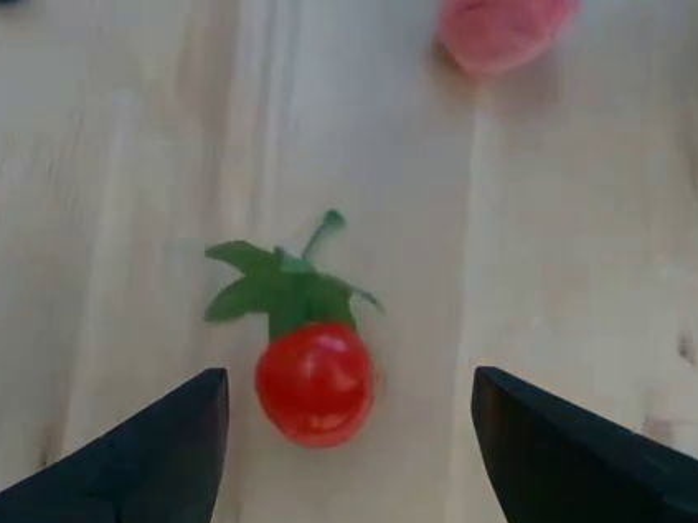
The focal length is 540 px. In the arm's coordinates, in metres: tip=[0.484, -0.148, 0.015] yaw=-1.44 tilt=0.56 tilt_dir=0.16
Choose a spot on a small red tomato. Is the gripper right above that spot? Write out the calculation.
Small red tomato: at (314, 365)
Where the gripper would land: (354, 391)
Offset right in the picture ≈ -0.008 m
Offset up in the picture ≈ 0.005 m
Picture right, in the arm's axes = (cos(yaw), sin(yaw)) = (cos(-1.44), sin(-1.44)) = (0.130, -0.991)
Picture up, in the arm's axes = (-sin(yaw), cos(yaw)) = (0.991, 0.130)
Move = offset right * picture right + offset up * picture up = -0.008 * (0.130, -0.991) + 0.005 * (0.991, 0.130) = (0.004, 0.009) m
New position = tip + move = (0.484, -0.148) + (0.004, 0.009) = (0.488, -0.139) m
Length of the move = sqrt(0.004^2 + 0.009^2) = 0.010 m
Lined up (within 0.02 m)? 0.010 < 0.02, so yes
